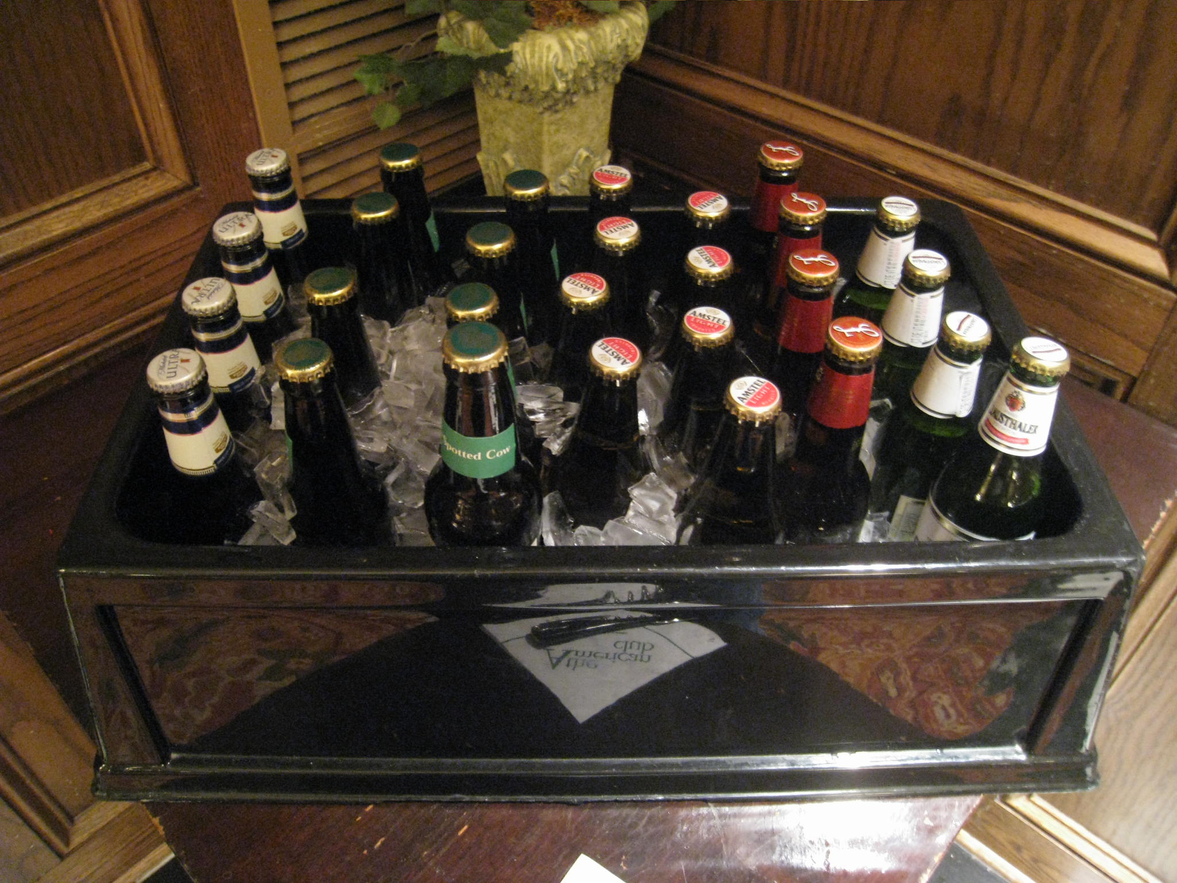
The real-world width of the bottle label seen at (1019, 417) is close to 3.6 cm.
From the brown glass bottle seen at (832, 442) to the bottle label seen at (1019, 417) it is 9.2 cm.
